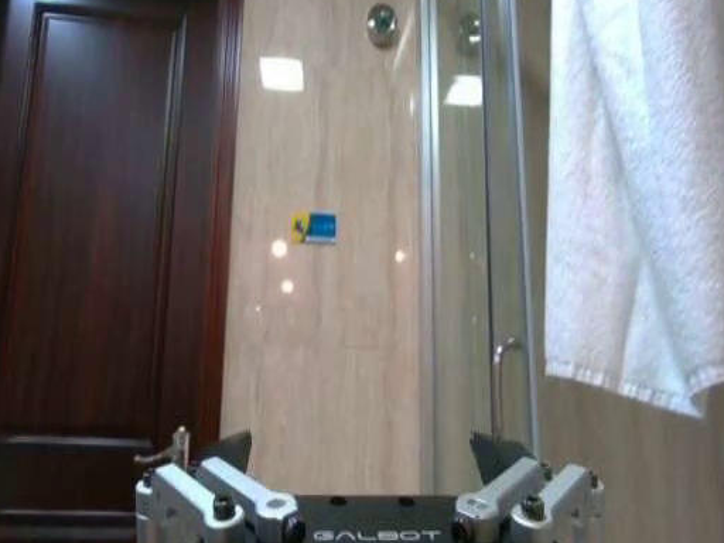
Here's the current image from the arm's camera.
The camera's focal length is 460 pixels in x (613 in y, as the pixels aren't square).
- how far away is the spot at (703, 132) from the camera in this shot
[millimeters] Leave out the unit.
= 477
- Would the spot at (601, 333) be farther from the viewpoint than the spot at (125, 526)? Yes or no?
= No.
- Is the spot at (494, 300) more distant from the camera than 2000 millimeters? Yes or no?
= No.
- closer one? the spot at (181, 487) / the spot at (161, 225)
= spot at (181, 487)
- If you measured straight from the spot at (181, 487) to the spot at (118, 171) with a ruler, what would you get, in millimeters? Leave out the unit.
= 1310
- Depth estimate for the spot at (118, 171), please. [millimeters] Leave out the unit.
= 1260
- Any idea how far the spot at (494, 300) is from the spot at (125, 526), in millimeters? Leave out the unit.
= 979
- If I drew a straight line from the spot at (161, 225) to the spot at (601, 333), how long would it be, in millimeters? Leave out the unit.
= 1100
